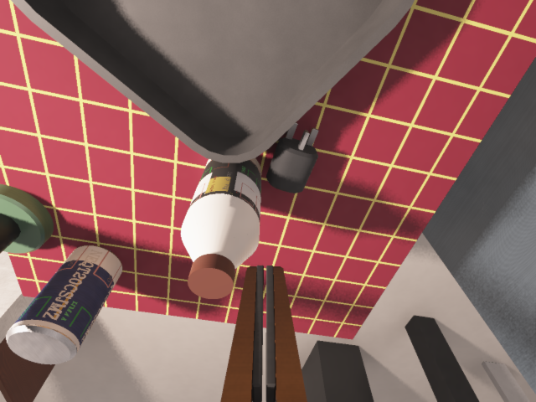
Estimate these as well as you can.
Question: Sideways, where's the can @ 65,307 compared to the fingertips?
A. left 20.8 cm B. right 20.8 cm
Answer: A. left 20.8 cm

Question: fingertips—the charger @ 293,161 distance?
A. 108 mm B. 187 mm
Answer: B. 187 mm

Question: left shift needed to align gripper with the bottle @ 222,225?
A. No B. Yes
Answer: B. Yes

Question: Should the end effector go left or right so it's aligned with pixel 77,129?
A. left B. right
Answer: A. left

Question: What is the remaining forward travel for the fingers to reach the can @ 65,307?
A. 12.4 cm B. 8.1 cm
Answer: A. 12.4 cm

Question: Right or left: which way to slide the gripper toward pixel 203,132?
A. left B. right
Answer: A. left

